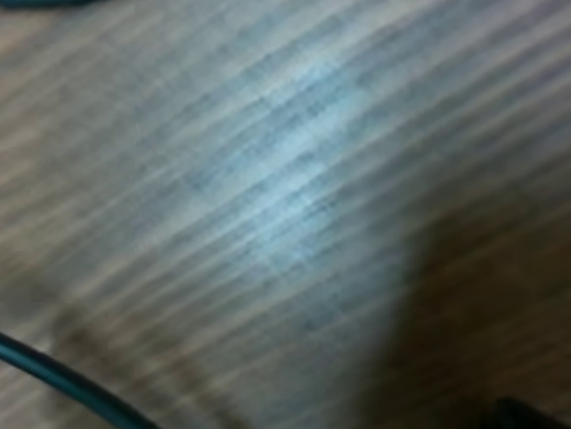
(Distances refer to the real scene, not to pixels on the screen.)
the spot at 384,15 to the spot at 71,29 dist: 6.5 cm.
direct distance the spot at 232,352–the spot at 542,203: 6.5 cm.
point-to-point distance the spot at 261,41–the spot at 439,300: 6.0 cm.
